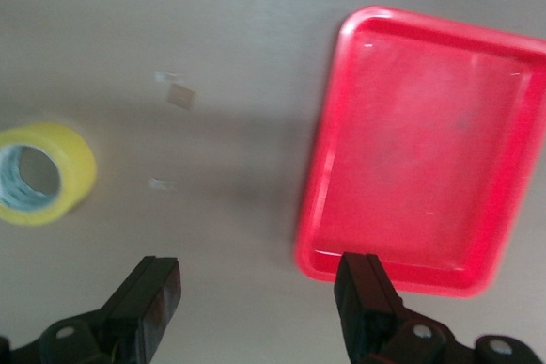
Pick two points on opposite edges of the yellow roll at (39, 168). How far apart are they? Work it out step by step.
True size: about 11.2 cm
Opposite edges: (39, 123), (39, 225)
Size in the image = 225 - 123 = 102 px
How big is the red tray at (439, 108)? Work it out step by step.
True size: about 33.3 cm
Opposite edges: (403, 289), (459, 23)
Size in the image = sqrt((459 - 403)^2 + (289 - 23)^2) = 272 px
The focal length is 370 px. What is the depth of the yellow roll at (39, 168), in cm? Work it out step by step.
Depth = focal length * true size / size in the image = 370 * 11.2 / 102 = 40.6 cm
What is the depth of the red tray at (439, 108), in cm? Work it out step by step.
Depth = focal length * true size / size in the image = 370 * 33.3 / 272 = 45.3 cm
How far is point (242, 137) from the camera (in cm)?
44.0
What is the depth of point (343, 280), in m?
0.186
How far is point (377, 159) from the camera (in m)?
0.453
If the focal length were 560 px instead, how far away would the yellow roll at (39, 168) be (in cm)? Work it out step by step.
Depth = focal length * true size / size in the image = 560 * 11.2 / 102 = 61.5 cm
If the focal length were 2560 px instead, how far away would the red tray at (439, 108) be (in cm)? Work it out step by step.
Depth = focal length * true size / size in the image = 2560 * 33.3 / 272 = 313.4 cm
